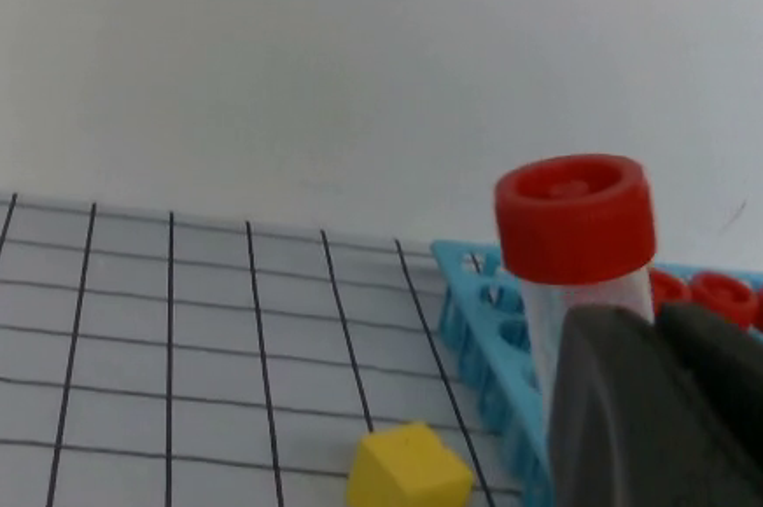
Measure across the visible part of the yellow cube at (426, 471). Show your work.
Actual size ≈ 5.3 cm
Edges: (350, 471), (473, 471)
Size in pixels = 473 − 350 = 123 px
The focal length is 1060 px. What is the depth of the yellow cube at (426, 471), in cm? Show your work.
Depth = focal length × actual size / size in pixels = 1060 × 5.3 / 123 = 45.7 cm
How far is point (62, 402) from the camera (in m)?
0.518
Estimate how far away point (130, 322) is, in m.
0.592
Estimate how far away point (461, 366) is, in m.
0.606
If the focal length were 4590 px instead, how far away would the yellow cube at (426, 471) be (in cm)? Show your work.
Depth = focal length × actual size / size in pixels = 4590 × 5.3 / 123 = 197.8 cm
